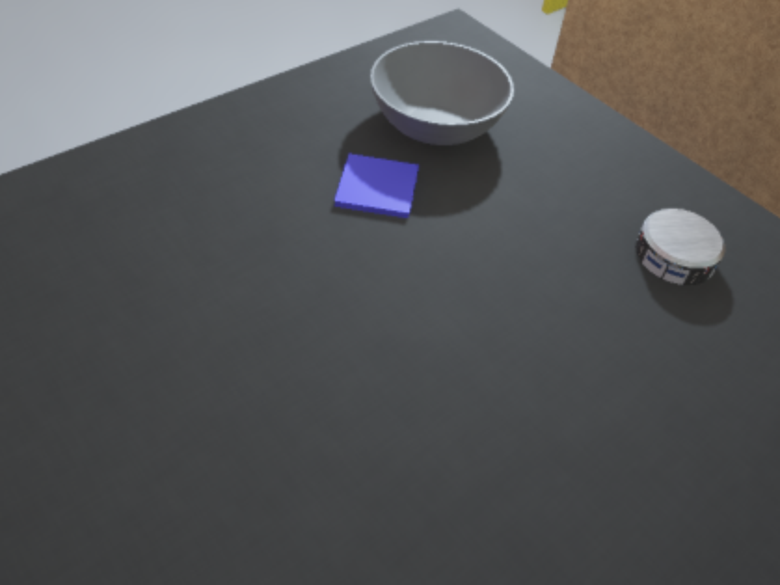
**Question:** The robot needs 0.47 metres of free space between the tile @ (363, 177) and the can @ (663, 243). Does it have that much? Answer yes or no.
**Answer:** No.

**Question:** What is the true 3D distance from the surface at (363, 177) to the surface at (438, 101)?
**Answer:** 0.18 metres.

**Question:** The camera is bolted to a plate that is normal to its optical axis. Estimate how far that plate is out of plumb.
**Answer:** 50°.

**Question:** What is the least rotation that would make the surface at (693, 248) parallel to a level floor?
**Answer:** 0°.

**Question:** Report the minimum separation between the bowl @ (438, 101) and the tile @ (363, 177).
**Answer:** 0.03 metres.

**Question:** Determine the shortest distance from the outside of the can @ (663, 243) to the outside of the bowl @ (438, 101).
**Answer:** 0.20 metres.

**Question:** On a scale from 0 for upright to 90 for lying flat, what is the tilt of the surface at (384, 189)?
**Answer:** 90°.

